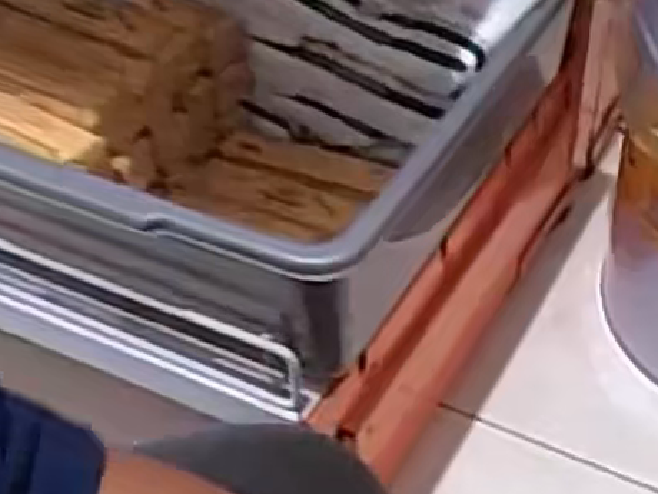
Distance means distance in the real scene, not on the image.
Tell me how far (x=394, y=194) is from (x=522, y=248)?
383 millimetres

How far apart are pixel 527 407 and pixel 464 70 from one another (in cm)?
31.5

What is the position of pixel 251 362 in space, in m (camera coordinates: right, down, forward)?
(-0.041, 0.063, 0.575)

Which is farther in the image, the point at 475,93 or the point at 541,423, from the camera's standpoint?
the point at 541,423

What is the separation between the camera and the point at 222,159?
2.105ft

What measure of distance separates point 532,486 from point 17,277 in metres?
0.37

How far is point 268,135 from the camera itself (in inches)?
25.64

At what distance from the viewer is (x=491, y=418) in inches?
30.88

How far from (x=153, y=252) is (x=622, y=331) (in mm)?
385

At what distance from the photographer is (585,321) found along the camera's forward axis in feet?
2.66

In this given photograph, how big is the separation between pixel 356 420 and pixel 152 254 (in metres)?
0.15

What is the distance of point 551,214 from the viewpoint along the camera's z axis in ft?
2.90

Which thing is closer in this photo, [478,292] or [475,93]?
[475,93]

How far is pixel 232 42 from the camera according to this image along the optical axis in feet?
2.10

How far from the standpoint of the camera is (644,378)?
778mm

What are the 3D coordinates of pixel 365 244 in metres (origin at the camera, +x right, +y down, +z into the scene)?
(0.017, -0.001, 0.479)

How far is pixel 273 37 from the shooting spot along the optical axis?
0.64 m

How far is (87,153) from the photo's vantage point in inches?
22.19

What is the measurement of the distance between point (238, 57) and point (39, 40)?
4.34 inches

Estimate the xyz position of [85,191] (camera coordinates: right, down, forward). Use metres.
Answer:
(-0.114, -0.026, 0.524)
